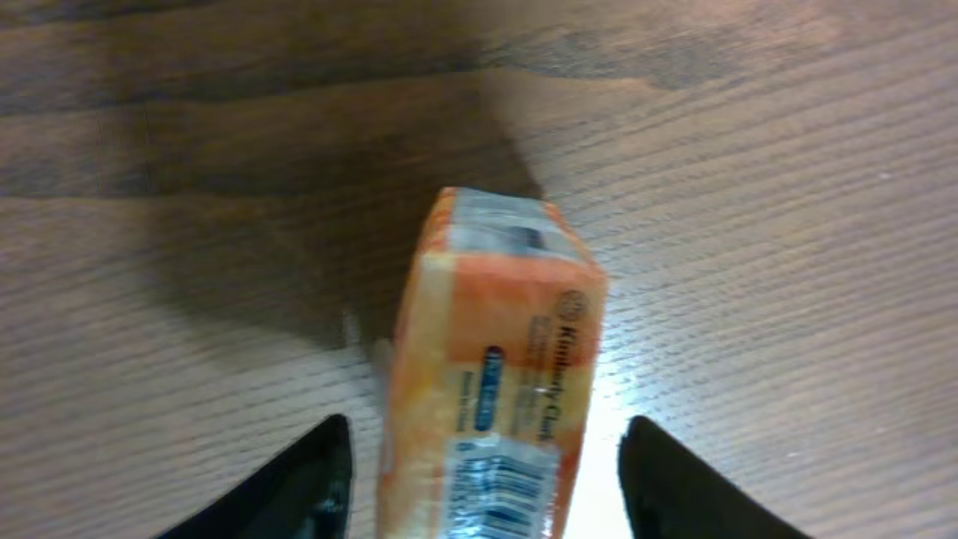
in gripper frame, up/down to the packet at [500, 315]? Up 0.040m
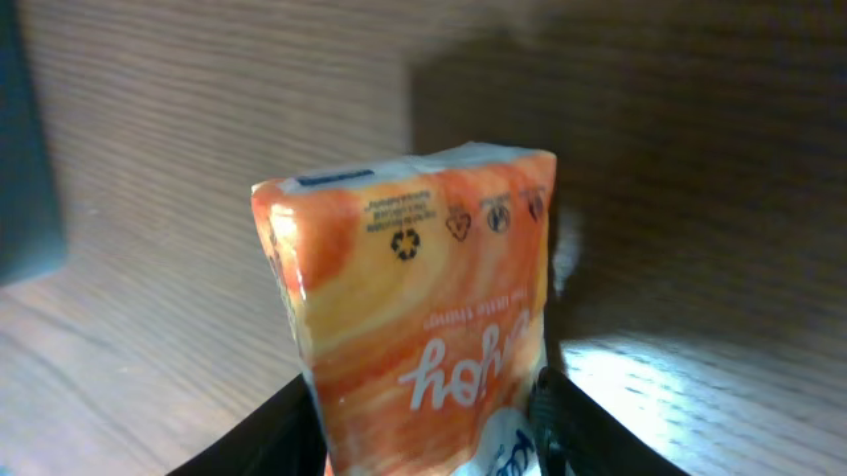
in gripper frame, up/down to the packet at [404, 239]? Up 0.043m
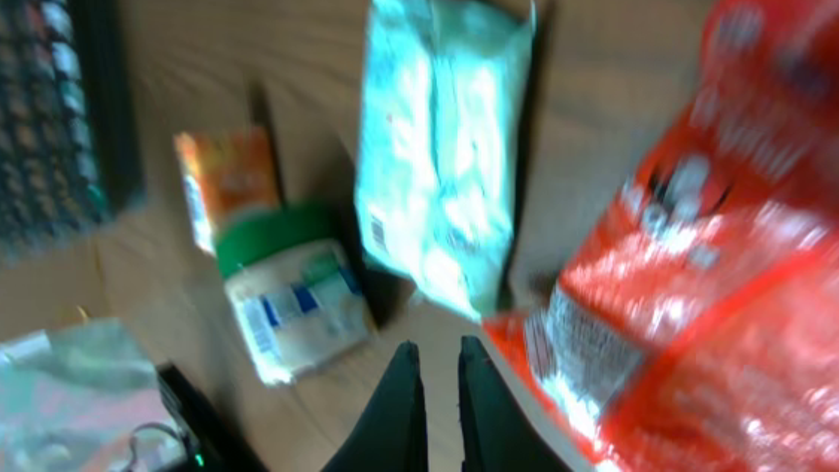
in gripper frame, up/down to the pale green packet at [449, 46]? Up 0.050m
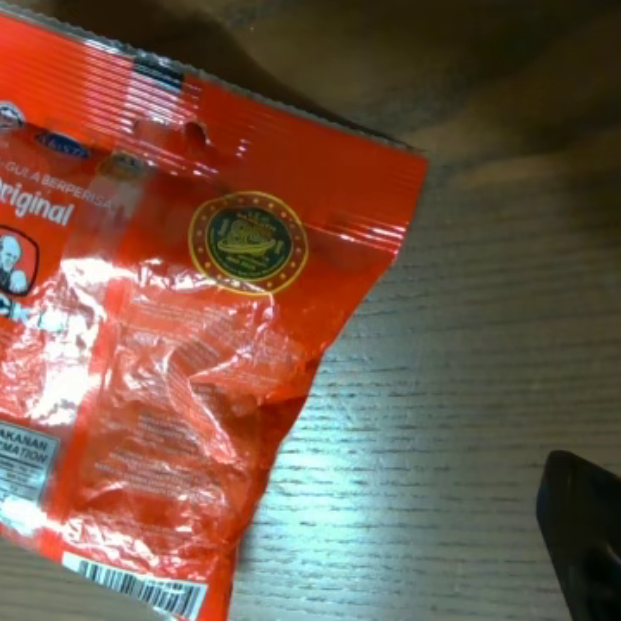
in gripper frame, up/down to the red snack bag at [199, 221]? Up 0.034m
